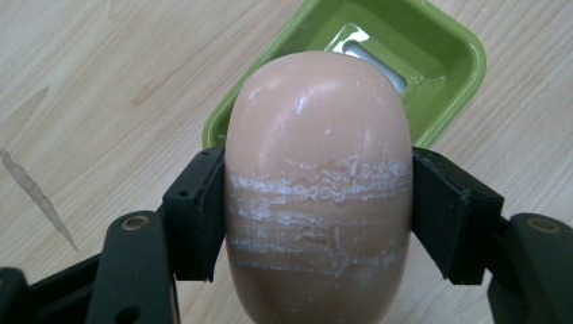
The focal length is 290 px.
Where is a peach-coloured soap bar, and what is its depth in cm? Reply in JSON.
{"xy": [319, 184], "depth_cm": 7.0}
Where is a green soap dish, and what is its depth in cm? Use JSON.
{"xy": [399, 34], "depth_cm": 16.1}
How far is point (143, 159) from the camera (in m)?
0.183
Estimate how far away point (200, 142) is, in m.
0.179
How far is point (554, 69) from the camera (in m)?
0.160
